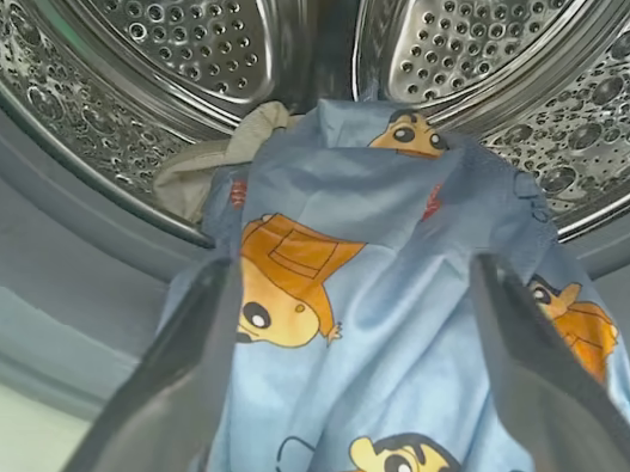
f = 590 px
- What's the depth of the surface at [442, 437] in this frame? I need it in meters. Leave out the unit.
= 0.151
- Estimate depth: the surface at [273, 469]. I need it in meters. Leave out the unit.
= 0.145
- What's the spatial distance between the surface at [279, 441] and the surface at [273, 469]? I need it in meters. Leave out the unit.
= 0.006
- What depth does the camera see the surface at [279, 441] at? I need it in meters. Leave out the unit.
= 0.146
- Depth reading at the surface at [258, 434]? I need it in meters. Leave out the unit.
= 0.146
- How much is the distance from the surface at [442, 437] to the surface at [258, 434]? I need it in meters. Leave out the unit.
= 0.046
